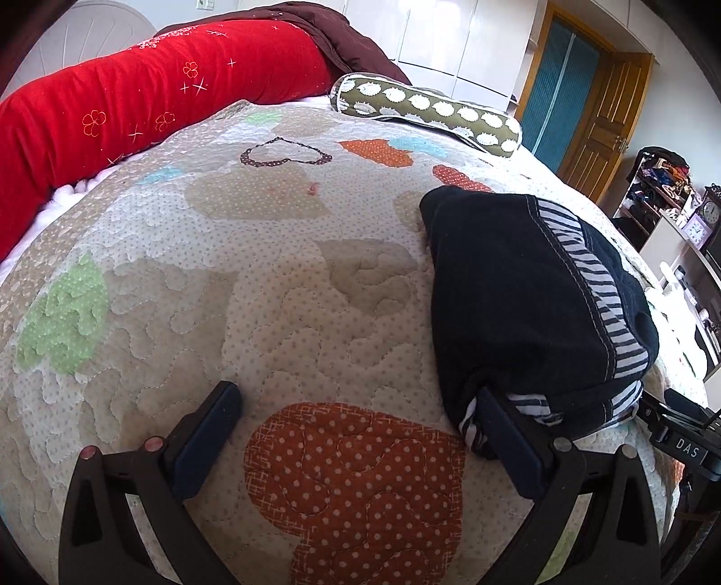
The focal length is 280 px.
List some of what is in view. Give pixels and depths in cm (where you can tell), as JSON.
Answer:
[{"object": "quilted bedspread", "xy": [279, 279], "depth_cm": 14.0}, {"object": "maroon garment", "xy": [343, 40]}, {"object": "dark navy pants", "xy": [518, 293], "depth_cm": 10.5}, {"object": "red bolster", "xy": [134, 104]}]

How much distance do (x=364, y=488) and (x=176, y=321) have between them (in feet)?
0.362

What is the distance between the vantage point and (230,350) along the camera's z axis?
0.361ft

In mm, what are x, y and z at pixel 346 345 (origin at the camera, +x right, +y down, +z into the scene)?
(-5, 19, 121)

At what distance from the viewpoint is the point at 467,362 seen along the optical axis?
0.103m

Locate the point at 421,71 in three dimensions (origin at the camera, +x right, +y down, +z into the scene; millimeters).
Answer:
(419, -1550, 1338)

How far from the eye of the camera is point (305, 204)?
19.4cm

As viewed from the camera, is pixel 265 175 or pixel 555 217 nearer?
pixel 555 217

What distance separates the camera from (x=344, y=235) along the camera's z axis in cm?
17.5

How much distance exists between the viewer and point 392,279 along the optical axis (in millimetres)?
154

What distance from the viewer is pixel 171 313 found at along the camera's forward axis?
115mm

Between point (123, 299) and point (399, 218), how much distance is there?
0.632 ft

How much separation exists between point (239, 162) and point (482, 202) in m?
0.231

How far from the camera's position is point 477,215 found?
0.448 ft

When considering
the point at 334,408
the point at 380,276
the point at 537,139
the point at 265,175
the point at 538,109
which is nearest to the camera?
the point at 334,408

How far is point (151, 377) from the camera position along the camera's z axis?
9.2 centimetres

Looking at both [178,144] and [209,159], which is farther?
[178,144]

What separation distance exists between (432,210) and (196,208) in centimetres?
16.8
